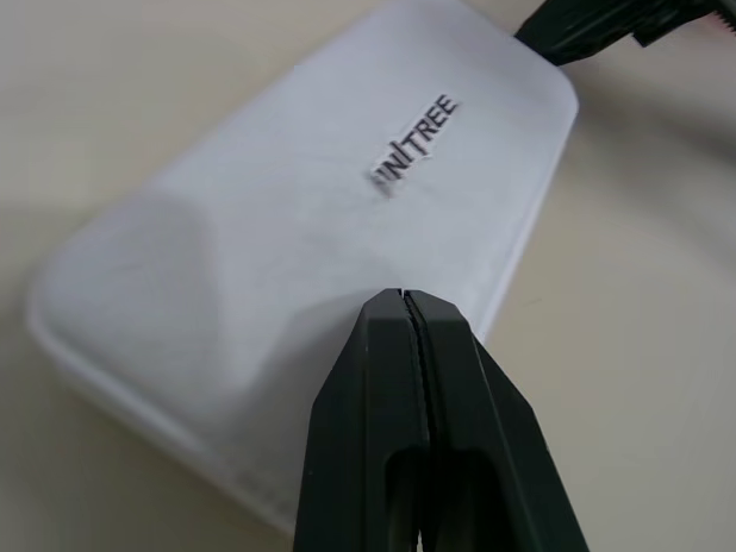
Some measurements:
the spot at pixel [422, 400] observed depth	0.063 m
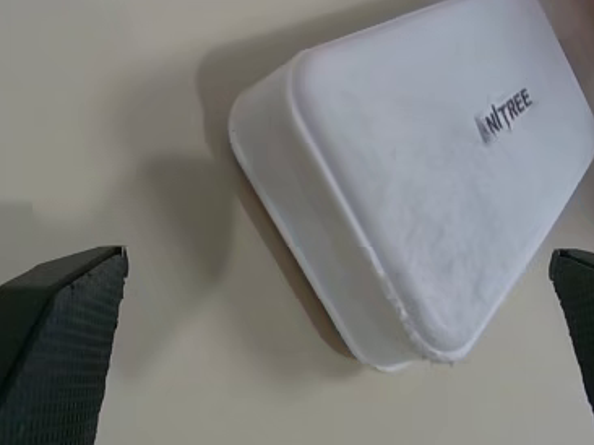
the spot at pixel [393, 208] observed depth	0.145 m
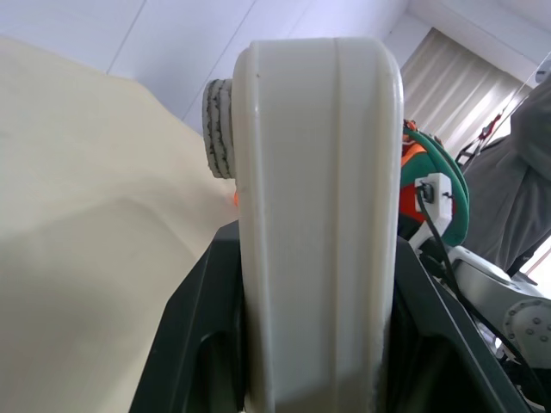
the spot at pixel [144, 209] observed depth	0.355 m
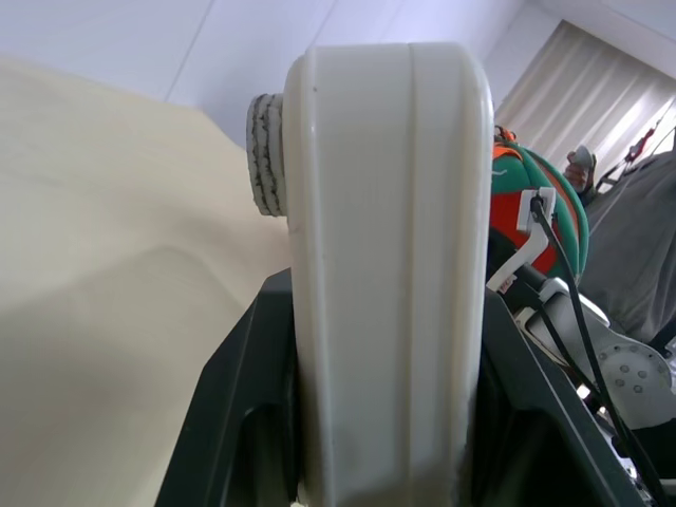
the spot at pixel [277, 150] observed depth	0.067 m
